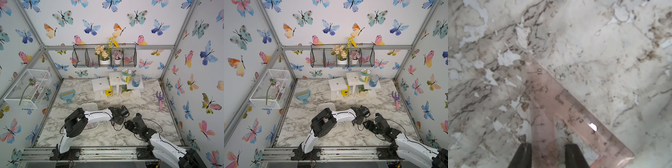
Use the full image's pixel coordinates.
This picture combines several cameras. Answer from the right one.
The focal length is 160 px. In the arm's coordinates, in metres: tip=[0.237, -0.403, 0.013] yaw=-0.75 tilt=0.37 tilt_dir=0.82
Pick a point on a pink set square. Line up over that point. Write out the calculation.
Pink set square: pixel (539, 89)
Spot straight below the gripper: (547, 149)
Error right in the picture ≈ -0.004 m
Error up in the picture ≈ 0.036 m
Picture right, in the arm's axes = (cos(yaw), sin(yaw)) = (cos(-0.75), sin(-0.75)) = (0.732, -0.682)
Picture up, in the arm's axes = (-sin(yaw), cos(yaw)) = (0.682, 0.732)
Move = error right × picture right + error up × picture up = -0.004 × (0.732, -0.682) + 0.036 × (0.682, 0.732) = (0.022, 0.029) m
Target = tip + move = (0.237, -0.403) + (0.022, 0.029) = (0.259, -0.374) m
Distance to move = √(0.022² + 0.029²) = 0.036 m
Lined up already (within 0.02 m)? 0.036 ≥ 0.02, so no
